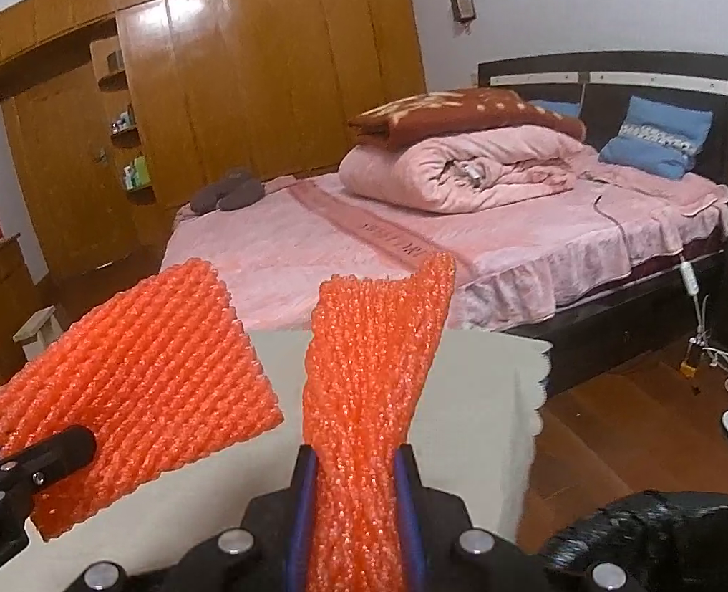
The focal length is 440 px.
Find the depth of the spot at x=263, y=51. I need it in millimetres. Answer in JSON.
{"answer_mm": 2910}
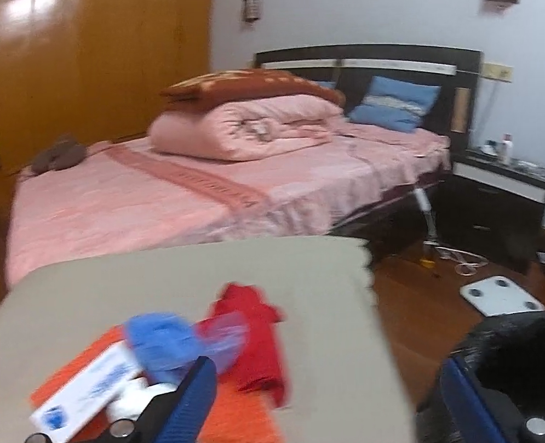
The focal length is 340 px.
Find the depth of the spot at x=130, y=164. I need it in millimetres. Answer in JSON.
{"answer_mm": 1385}
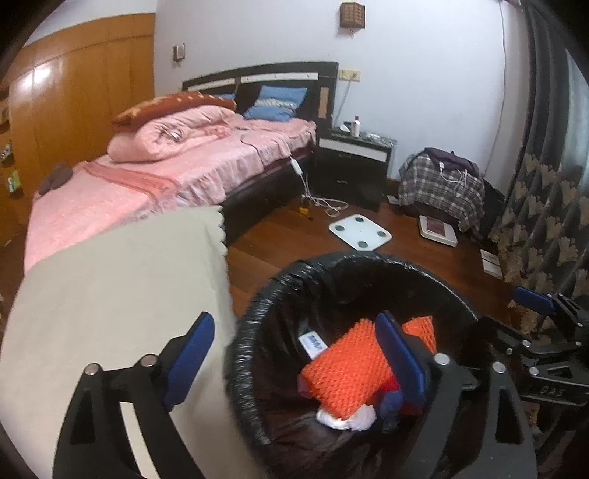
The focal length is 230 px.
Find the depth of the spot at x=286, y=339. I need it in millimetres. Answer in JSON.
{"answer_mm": 282}
